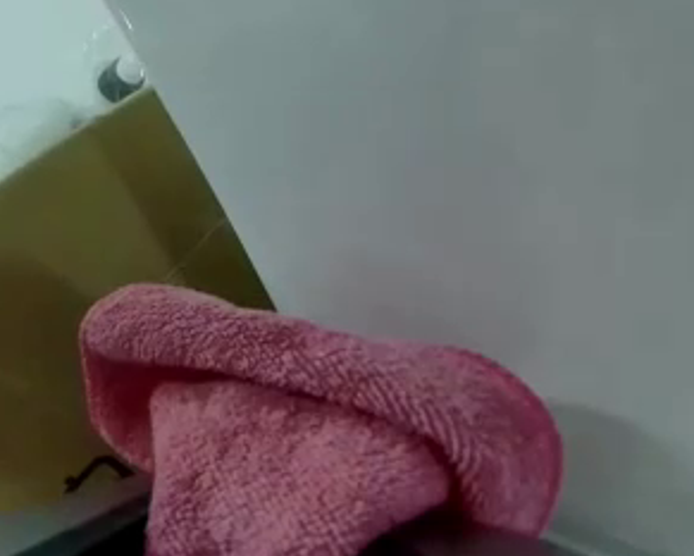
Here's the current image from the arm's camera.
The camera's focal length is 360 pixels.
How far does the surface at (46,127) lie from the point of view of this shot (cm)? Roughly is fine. 27 centimetres
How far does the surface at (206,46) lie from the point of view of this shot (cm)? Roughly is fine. 9 centimetres
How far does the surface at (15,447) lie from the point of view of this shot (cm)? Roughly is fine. 16 centimetres
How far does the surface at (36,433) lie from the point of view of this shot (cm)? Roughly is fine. 18 centimetres
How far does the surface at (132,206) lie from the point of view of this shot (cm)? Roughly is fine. 22 centimetres
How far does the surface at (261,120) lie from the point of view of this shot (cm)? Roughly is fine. 11 centimetres
